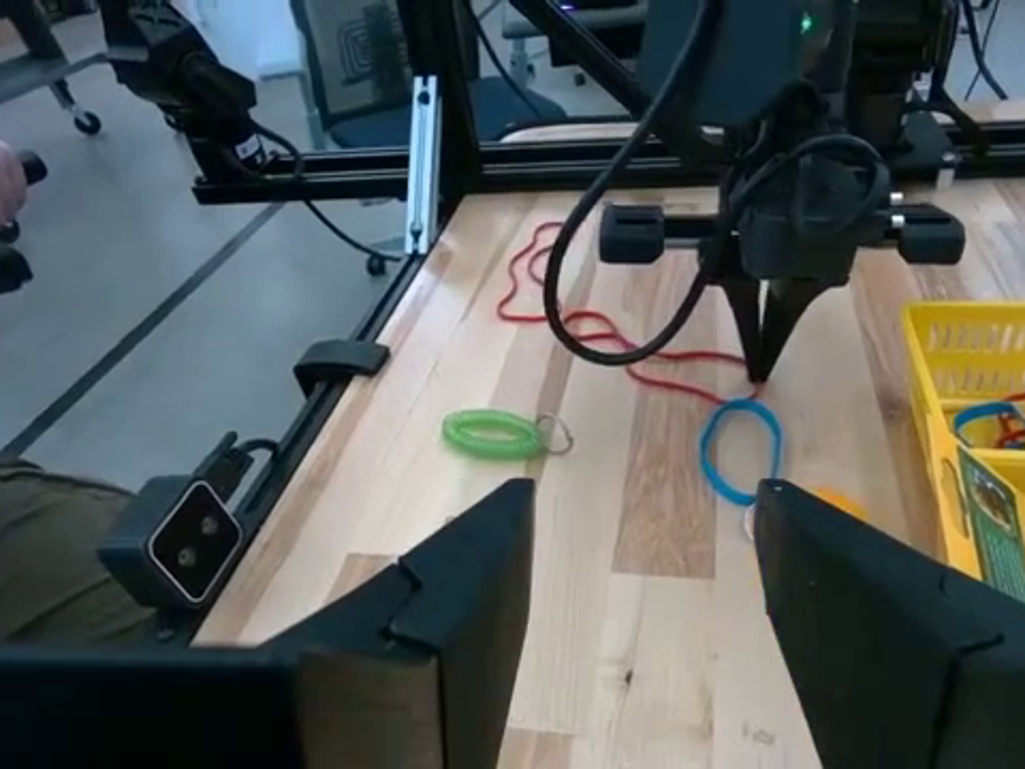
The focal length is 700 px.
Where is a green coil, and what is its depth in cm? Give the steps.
Position in the image: (490, 434)
Edge pixels: (443, 435), (541, 435)
Apparent size = 541 − 443 = 98 px
Actual size ≈ 5.5 cm
Distance = focal length × actual size / apparent size = 700 × 5.5 / 98 = 39.3 cm
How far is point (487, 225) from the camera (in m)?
0.597
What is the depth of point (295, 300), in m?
2.204
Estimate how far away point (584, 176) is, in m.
0.625
